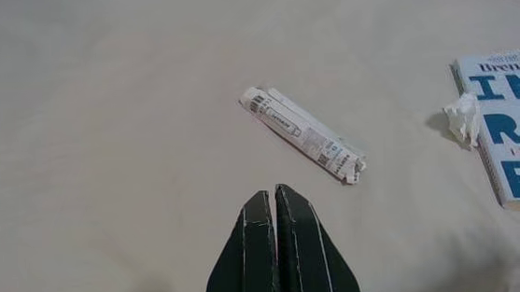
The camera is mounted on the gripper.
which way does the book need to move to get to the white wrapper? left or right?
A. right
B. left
B
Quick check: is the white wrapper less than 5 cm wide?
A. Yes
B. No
A
